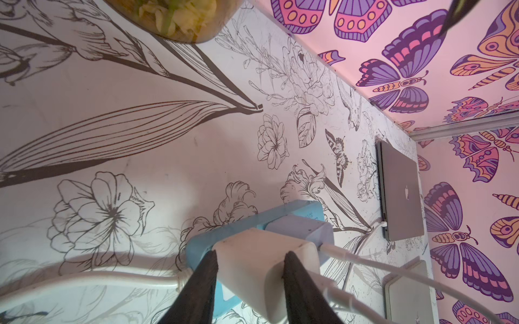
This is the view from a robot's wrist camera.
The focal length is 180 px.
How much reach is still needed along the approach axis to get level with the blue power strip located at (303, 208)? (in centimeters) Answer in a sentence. Along the gripper's pointing direction, the blue power strip located at (303, 208) lies ahead of the fingertips by 9.5 centimeters.
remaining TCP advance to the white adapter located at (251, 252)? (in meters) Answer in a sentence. To be level with the white adapter located at (251, 252), the gripper must still advance 0.011 meters.
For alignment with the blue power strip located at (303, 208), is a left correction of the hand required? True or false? false
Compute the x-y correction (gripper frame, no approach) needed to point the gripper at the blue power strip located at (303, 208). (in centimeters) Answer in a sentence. The sideways and vertical offset from the gripper's axis to the blue power strip located at (303, 208) is 5.9 centimeters right and 5.0 centimeters down.
